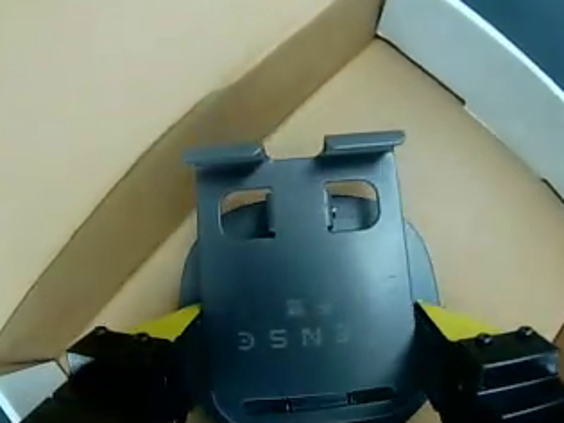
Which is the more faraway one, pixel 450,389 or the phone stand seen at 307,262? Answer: In this photo, of pixel 450,389 and the phone stand seen at 307,262, the more distant one is the phone stand seen at 307,262.
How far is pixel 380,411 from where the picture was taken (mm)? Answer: The distance between the lens and pixel 380,411 is 100 millimetres.
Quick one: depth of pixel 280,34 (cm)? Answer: Pixel 280,34 is at a depth of 10.2 centimetres.
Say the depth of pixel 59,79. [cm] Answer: Pixel 59,79 sits 8.8 centimetres from the camera.
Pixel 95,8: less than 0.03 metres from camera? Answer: No
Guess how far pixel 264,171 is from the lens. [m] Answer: Pixel 264,171 sits 0.114 metres from the camera.
